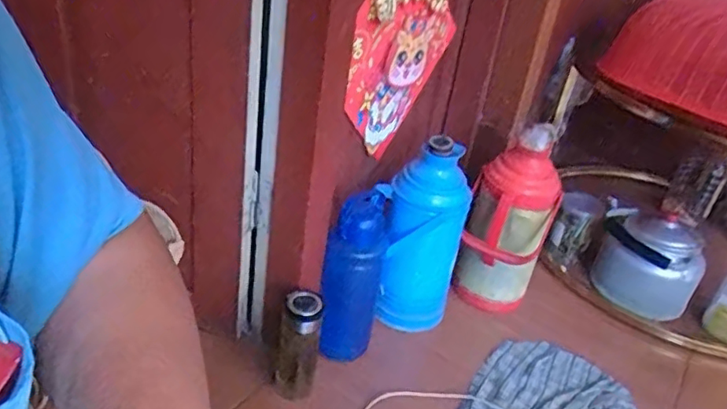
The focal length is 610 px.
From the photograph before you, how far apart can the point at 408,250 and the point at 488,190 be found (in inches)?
7.64

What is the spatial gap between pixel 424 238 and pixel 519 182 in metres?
0.204

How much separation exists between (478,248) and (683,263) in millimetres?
437

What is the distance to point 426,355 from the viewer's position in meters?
1.150

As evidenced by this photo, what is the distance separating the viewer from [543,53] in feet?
3.834

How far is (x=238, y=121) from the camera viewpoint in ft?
2.885

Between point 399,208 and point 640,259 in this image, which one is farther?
point 640,259

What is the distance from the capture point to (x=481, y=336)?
119.5 centimetres

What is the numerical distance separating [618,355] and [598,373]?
76 millimetres

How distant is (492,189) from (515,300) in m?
0.252

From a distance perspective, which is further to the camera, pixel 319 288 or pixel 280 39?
pixel 319 288

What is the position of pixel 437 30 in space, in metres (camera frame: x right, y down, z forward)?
(0.133, -0.315, 1.096)

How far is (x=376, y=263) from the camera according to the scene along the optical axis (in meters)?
1.013

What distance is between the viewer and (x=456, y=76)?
132.1 centimetres

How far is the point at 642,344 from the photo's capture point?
1.232 metres

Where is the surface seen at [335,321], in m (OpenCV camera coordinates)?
(-0.046, 0.193, 1.001)

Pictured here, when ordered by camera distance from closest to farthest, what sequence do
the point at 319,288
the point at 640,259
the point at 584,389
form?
1. the point at 319,288
2. the point at 584,389
3. the point at 640,259

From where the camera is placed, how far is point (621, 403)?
3.503 ft

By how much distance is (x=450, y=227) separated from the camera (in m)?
1.117

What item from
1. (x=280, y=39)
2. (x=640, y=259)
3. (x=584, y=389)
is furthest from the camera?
(x=640, y=259)

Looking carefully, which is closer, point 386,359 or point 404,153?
point 386,359

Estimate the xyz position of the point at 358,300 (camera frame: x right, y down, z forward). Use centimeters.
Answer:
(-0.8, 15.8, 100.3)

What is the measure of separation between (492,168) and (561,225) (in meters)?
0.314
